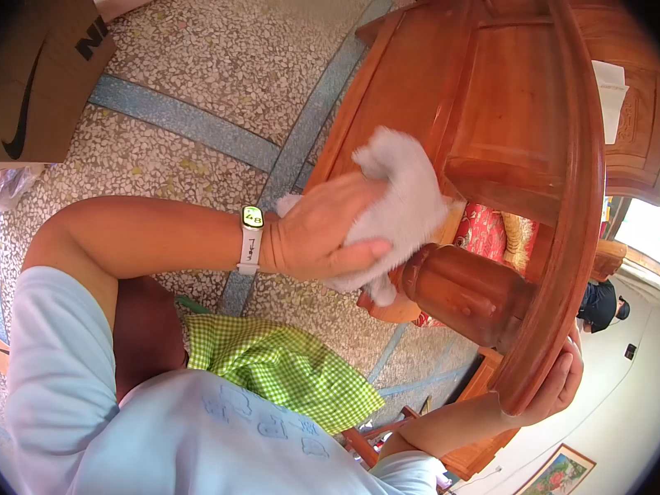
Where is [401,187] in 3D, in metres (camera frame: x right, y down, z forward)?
(0.050, -0.041, 0.168)

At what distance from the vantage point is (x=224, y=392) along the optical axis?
21.2cm

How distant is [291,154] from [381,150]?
447 mm

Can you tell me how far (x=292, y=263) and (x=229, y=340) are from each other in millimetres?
281

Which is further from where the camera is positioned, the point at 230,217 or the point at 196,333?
the point at 196,333

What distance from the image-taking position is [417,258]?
256mm

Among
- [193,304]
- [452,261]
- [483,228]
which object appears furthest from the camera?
[193,304]

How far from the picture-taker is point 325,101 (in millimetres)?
583

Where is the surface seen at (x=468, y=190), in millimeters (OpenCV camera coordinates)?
(165, -68, 266)

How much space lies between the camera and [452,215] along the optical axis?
0.292 meters

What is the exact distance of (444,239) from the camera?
0.964ft

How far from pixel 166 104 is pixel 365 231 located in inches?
20.13

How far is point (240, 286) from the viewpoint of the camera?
0.617m

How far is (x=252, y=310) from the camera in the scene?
655 millimetres

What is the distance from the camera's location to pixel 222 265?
208mm

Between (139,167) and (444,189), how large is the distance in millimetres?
557

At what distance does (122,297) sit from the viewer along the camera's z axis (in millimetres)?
166

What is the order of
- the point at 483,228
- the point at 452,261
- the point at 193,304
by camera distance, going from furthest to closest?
the point at 193,304 > the point at 483,228 > the point at 452,261

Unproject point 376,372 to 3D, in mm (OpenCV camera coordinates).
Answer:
(228, 601, 1109)

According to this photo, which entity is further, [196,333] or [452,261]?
[196,333]

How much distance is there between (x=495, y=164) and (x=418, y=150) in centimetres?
10.7

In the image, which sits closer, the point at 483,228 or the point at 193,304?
the point at 483,228

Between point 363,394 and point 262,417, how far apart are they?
0.262 meters
